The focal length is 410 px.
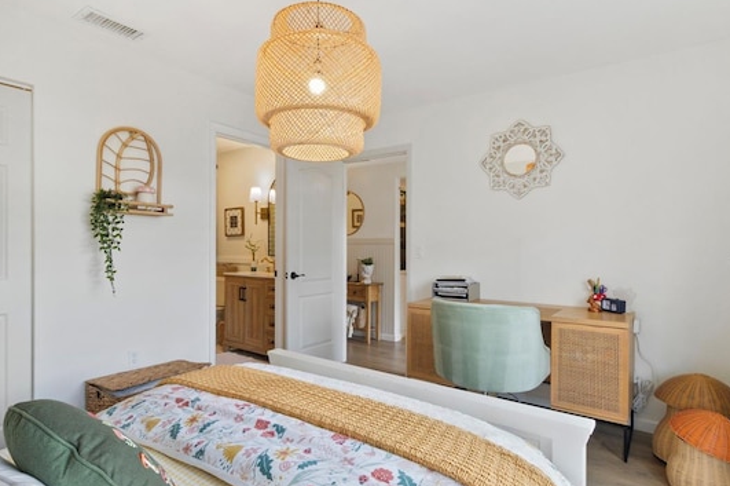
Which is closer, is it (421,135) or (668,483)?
(668,483)

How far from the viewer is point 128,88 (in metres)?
2.61

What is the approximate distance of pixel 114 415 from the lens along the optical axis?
1.34 meters

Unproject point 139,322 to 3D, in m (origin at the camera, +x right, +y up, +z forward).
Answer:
(-1.50, -0.53, 2.63)

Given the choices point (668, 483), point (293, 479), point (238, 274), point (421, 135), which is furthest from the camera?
point (238, 274)

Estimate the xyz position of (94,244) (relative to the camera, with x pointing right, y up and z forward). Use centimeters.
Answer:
(-165, -1, 241)

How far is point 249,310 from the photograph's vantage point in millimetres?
4232

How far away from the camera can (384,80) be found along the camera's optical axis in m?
3.10

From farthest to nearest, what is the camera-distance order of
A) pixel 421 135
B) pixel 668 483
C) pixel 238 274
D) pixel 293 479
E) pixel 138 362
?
pixel 238 274 → pixel 421 135 → pixel 138 362 → pixel 668 483 → pixel 293 479

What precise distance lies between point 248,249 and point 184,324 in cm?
241

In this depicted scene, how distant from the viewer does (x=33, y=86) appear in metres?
2.19

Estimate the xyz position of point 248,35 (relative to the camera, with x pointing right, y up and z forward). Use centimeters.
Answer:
(-69, 122, 242)

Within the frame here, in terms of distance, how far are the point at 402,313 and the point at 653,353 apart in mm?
2900

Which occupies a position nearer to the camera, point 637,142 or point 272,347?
point 637,142

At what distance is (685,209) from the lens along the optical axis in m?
2.63

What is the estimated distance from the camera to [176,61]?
2.76 meters

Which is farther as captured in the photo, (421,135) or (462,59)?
(421,135)

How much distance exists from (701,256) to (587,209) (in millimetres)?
673

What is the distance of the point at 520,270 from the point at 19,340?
3.22 metres

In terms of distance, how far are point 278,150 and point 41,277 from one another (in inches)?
62.3

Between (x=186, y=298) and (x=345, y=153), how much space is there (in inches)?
71.7

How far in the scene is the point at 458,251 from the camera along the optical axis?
343 centimetres

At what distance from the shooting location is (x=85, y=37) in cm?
240
